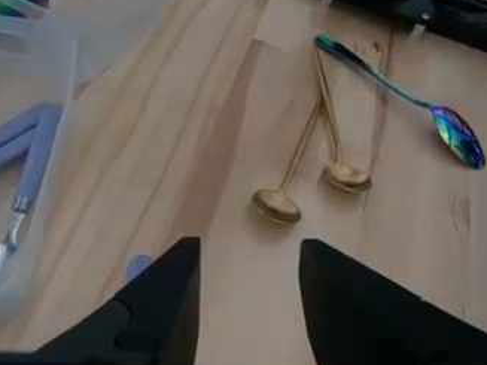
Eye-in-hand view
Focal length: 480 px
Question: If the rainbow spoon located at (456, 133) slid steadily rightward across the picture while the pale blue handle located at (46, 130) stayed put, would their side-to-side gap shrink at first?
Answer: no

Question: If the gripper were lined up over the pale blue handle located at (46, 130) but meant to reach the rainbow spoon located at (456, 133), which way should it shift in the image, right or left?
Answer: right

